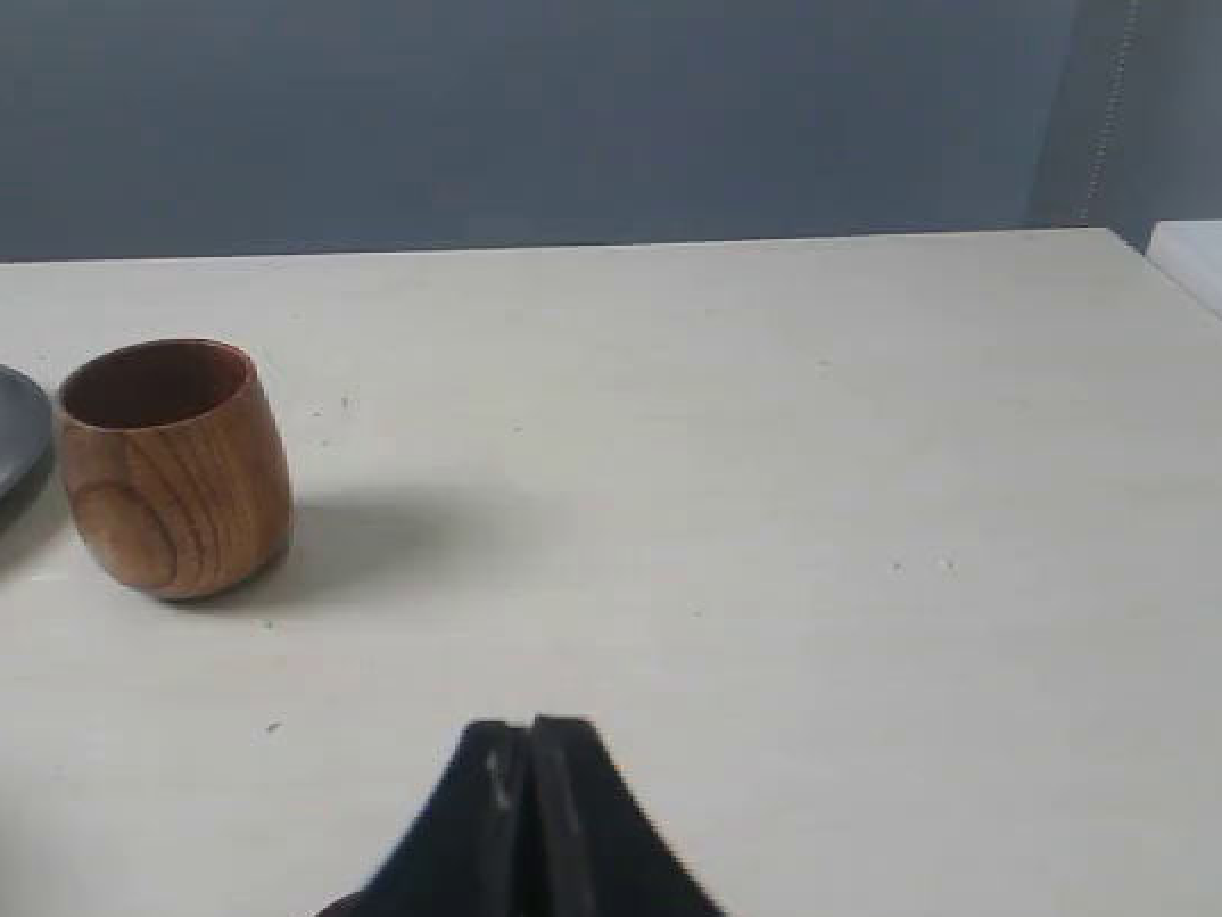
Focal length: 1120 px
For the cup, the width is 7cm.
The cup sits 36cm from the camera.
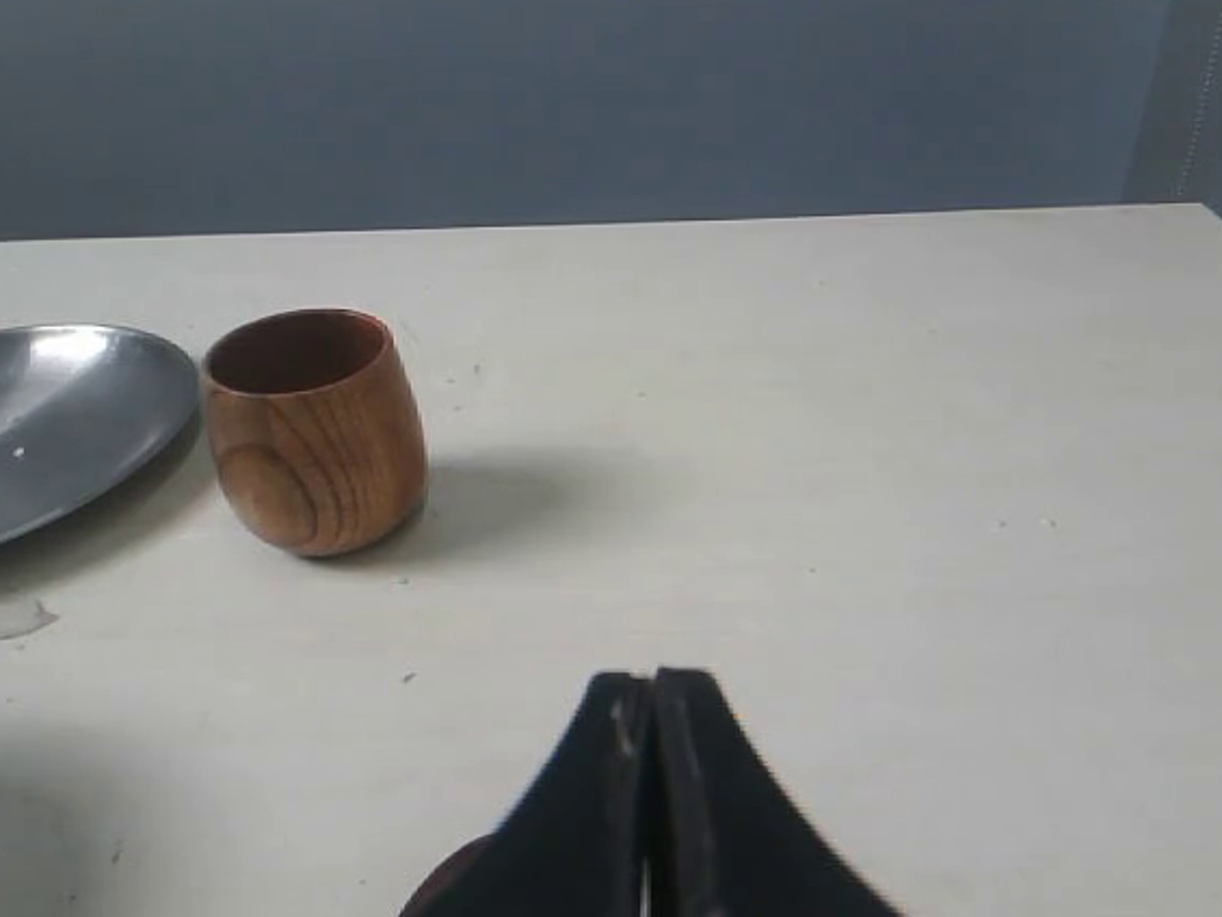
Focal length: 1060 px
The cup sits 36cm from the camera.
